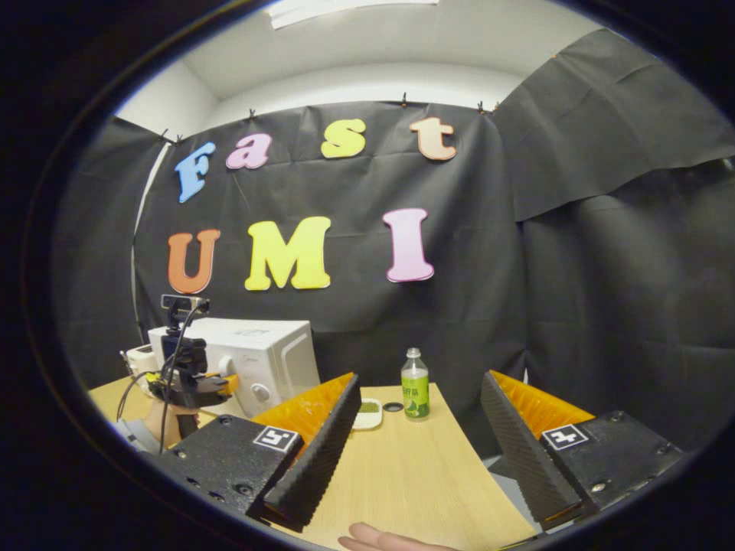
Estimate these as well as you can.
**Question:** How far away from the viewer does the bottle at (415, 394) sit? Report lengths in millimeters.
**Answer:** 494 millimeters.

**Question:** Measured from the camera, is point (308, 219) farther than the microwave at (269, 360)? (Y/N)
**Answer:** Y.

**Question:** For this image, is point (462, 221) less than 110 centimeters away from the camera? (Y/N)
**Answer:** Y.

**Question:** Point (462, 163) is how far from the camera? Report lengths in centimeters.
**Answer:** 84.8 centimeters.

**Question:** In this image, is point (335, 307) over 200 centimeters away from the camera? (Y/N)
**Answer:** N.

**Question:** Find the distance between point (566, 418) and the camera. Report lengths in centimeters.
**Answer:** 6.1 centimeters.

